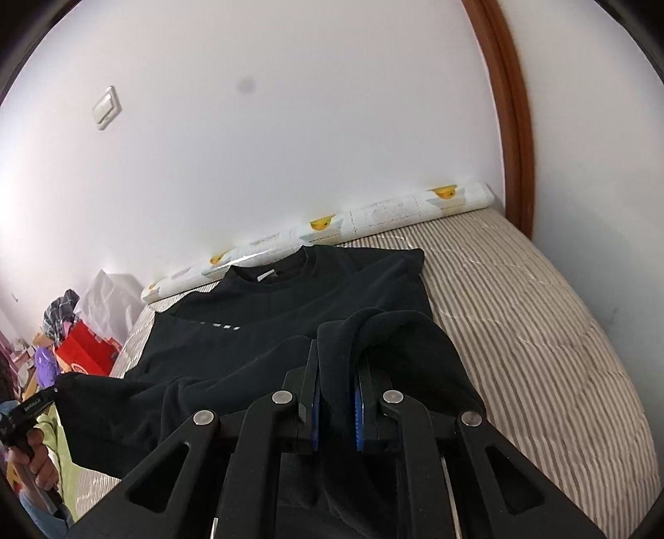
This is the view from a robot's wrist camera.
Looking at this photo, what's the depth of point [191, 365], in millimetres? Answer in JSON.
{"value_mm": 324}
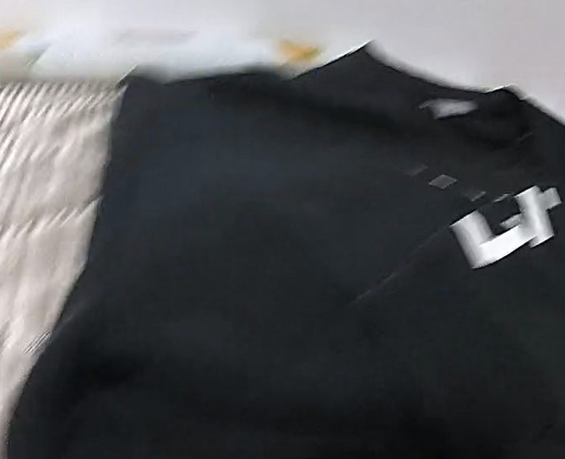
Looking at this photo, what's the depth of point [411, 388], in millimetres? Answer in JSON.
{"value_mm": 189}
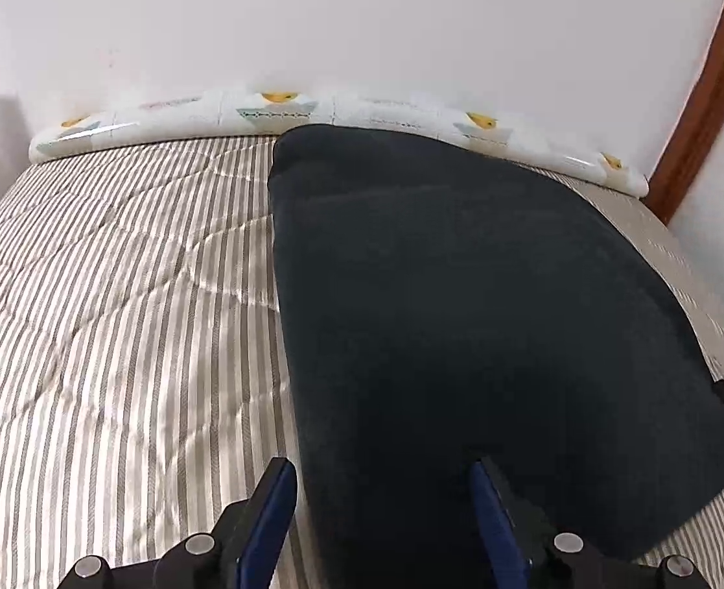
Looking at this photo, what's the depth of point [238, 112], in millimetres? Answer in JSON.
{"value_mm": 374}
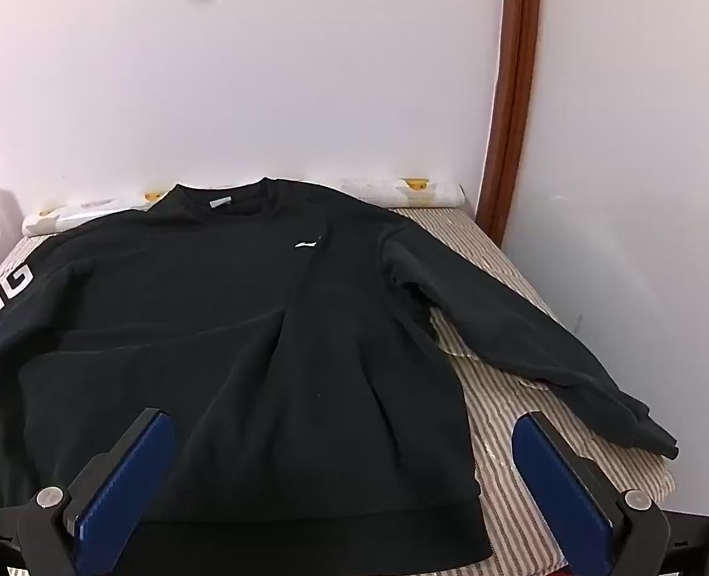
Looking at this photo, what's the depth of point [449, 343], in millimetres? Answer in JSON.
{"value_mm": 451}
